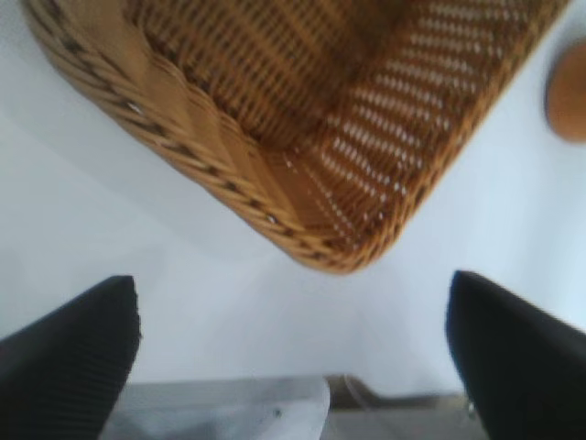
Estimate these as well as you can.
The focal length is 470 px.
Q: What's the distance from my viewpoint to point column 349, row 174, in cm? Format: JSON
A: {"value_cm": 26.6}
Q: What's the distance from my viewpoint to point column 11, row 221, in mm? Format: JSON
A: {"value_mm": 244}
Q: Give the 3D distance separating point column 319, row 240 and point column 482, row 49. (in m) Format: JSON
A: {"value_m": 0.136}
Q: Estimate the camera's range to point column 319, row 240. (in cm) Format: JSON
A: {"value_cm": 21.7}
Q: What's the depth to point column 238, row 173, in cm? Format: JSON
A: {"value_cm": 19.7}
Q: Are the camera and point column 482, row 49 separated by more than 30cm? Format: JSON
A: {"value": false}
